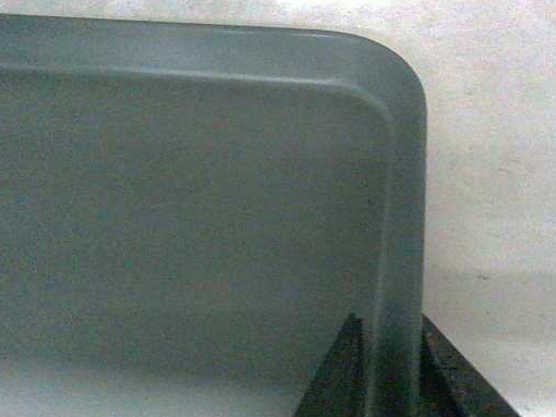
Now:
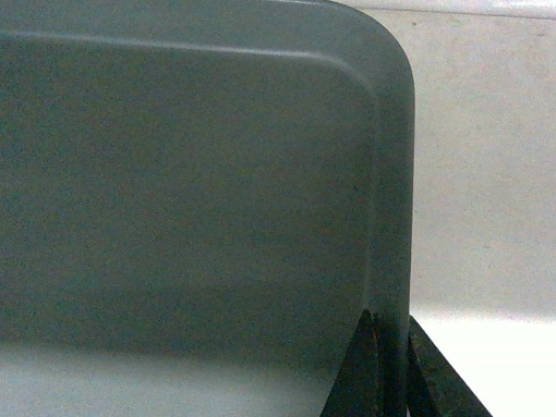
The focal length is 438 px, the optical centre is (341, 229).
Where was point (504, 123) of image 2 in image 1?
[484, 75]
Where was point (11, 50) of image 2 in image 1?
out of view
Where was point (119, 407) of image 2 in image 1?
out of view
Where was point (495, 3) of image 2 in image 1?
out of view
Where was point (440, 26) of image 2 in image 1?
out of view
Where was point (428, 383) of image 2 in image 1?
on the gripper
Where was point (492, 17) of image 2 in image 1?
out of view
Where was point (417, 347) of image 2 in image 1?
on the gripper
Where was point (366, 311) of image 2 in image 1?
on the gripper
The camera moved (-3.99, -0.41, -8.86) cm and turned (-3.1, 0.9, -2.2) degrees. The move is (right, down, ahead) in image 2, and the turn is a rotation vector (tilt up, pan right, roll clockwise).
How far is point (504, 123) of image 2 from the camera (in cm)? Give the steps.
Same point in image 1: (484, 75)
Lens distortion: small
Corrected for the turn = (484, 75) rotated by (3.1, -0.9, 2.2) degrees = (486, 54)
Disparity in y = 54 - 123 = -69 px
Pixels from centre = 54 - 229 = -175 px
Depth = (focal length * move down - pixels from centre * move ahead) / disparity = (438 * (-0.41) - (-175) * (-8.86)) / (-69) = (-179.58 - 1550.5) / (-69) = -1730.08 / (-69) = 25.1 cm
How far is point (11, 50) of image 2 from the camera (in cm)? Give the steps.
Same point in image 1: out of view, so can't triangulate
Estimated depth ≈ 14.2 cm
